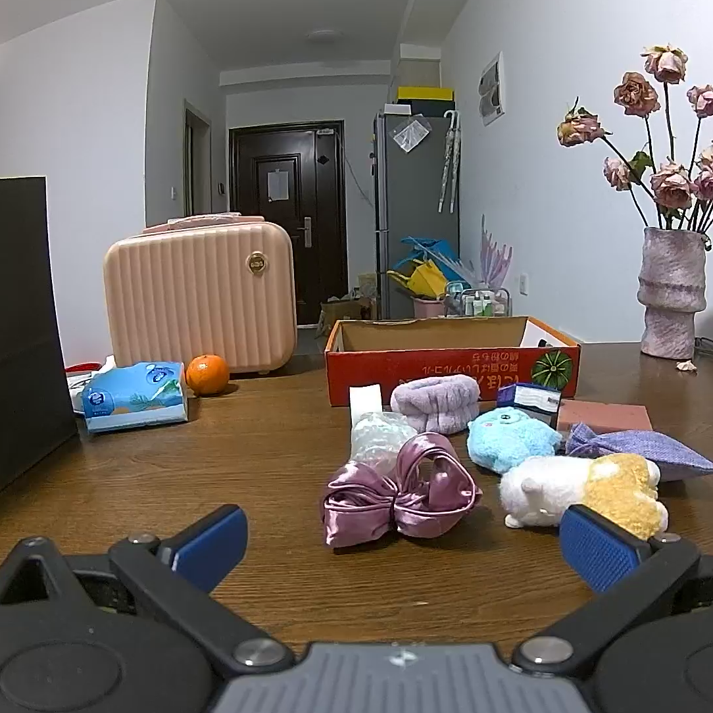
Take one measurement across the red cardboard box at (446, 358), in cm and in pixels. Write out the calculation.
True size ≈ 32.0 cm
Opposite edges: (326, 363), (579, 354)
Size in the image = √((579 − 326)² + (363 − 354)²) = 253 px
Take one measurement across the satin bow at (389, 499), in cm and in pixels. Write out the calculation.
True size ≈ 10.4 cm
Opposite edges: (324, 526), (466, 470)
Size in the image = √((466 − 324)² + (526 − 470)²) = 153 px
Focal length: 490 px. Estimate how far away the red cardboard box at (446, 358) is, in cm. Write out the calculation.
Depth = focal length × true size ÷ size in the image = 490 × 32.0 ÷ 253 = 62.0 cm
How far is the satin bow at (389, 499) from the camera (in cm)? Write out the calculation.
Depth = focal length × true size ÷ size in the image = 490 × 10.4 ÷ 153 = 33.3 cm
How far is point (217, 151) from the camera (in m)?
4.01
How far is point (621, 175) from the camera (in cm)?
78.6
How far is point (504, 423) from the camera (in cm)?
45.1
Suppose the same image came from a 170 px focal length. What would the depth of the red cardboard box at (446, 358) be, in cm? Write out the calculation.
Depth = focal length × true size ÷ size in the image = 170 × 32.0 ÷ 253 = 21.5 cm
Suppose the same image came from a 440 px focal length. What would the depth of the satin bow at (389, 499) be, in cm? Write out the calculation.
Depth = focal length × true size ÷ size in the image = 440 × 10.4 ÷ 153 = 29.9 cm
